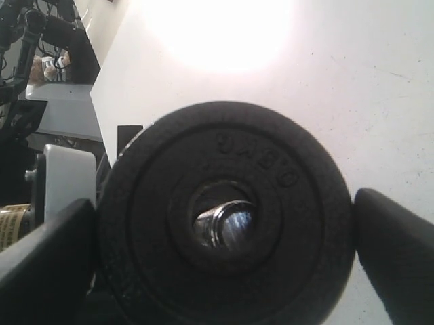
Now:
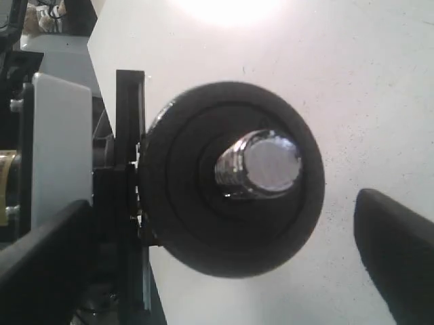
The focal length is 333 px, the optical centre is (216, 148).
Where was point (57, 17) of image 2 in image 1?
[61, 67]
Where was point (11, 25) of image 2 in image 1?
[17, 76]
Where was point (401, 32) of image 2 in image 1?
[373, 82]
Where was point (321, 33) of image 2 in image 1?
[303, 83]
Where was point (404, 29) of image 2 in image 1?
[375, 80]
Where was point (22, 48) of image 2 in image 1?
[27, 97]
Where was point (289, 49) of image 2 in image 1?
[275, 98]
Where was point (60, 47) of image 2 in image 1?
[64, 94]
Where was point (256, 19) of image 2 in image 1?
[245, 71]
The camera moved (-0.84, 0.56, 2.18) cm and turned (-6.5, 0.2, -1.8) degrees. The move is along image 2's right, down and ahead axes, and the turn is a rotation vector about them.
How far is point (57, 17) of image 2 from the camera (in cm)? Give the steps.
In image 1: (61, 67)
Lens distortion: small
With the camera's turn undone = (61, 67) rotated by (6.5, -0.2, 1.8) degrees = (57, 20)
Shift in y = 20 - 17 = 3 px, too small to triangulate
Depth ~ 155.1 cm
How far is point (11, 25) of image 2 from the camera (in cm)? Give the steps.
In image 1: (17, 76)
Lens distortion: small
With the camera's turn undone = (17, 76) rotated by (6.5, -0.2, 1.8) degrees = (12, 29)
Shift in y = 29 - 25 = 4 px, too small to triangulate
Depth ~ 134.6 cm
